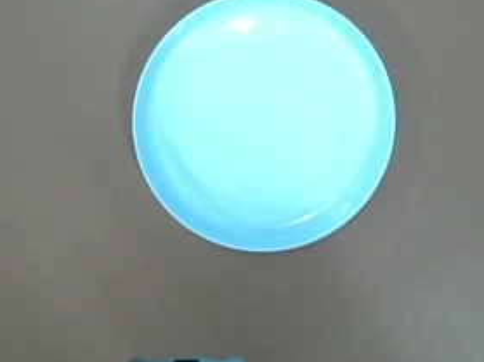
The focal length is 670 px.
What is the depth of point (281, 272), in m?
0.513
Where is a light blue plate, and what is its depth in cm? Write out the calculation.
Pixel: (264, 96)
Edges: (171, 213), (356, 28)
Apparent size = √((356 − 171)² + (213 − 28)²) = 262 px
Actual size ≈ 18.5 cm
Depth = focal length × actual size / apparent size = 670 × 18.5 / 262 = 47.3 cm
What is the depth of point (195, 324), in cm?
51.9
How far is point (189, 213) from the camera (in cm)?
49.2
